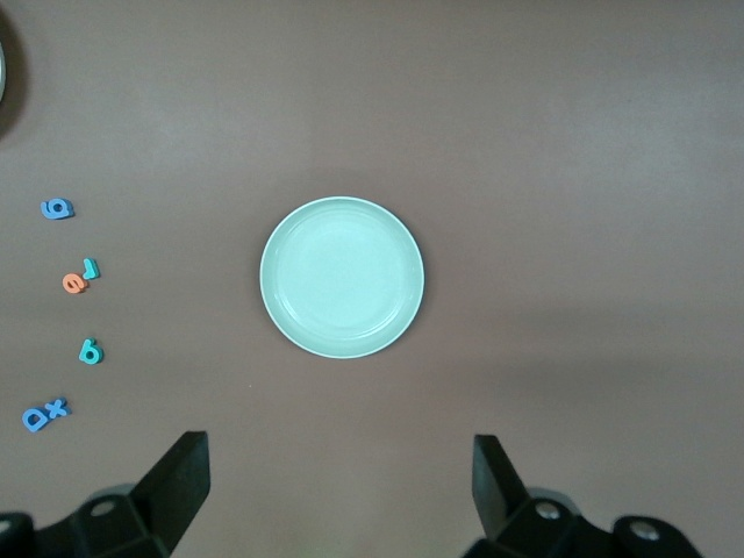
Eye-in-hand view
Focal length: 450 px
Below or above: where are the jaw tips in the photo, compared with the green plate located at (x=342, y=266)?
below

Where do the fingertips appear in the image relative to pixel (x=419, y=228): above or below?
below

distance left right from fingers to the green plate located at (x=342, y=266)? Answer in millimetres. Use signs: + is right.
-26

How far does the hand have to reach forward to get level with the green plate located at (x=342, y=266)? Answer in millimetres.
405

